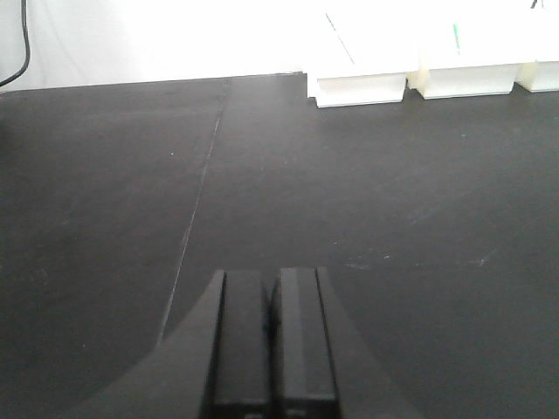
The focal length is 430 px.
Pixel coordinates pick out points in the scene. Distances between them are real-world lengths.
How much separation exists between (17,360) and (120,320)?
0.069 metres

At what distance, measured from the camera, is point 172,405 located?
66 millimetres

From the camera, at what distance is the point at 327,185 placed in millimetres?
459

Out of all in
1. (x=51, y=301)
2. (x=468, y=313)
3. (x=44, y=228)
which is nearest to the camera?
(x=468, y=313)

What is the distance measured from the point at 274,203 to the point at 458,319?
20.2 centimetres

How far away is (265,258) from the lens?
0.364 metres

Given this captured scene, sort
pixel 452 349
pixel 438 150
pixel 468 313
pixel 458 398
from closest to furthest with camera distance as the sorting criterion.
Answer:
pixel 458 398
pixel 452 349
pixel 468 313
pixel 438 150

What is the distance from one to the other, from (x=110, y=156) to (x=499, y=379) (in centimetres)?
48.5

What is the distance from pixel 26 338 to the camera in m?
0.309

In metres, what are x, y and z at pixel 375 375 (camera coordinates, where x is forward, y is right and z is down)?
(0.076, 0.019, 0.033)

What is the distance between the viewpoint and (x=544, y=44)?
658 millimetres

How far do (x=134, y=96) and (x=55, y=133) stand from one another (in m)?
0.167

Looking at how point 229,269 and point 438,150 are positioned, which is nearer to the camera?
point 229,269

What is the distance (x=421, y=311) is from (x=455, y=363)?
0.044 metres

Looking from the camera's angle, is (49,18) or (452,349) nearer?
(452,349)

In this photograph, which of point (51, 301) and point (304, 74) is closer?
point (51, 301)

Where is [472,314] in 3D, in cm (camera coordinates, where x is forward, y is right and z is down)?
(29.8, 13.9, 8.6)

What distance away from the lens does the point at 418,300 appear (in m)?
0.312

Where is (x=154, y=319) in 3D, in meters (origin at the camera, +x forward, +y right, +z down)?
(0.316, -0.084, 0.095)

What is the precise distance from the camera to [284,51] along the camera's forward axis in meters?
0.819

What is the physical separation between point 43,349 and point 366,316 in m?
0.225

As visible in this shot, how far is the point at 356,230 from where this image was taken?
0.388m

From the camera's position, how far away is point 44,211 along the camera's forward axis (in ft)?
1.498
